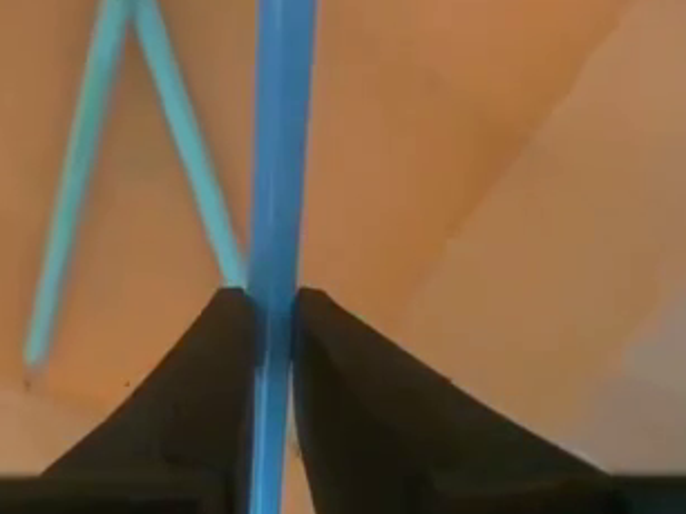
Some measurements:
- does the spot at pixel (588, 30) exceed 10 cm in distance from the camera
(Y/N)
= Y
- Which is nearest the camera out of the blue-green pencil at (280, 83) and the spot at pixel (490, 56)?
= blue-green pencil at (280, 83)
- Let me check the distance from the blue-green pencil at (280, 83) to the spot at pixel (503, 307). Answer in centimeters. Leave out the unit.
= 17.7
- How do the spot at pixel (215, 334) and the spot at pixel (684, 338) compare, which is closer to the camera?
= spot at pixel (215, 334)
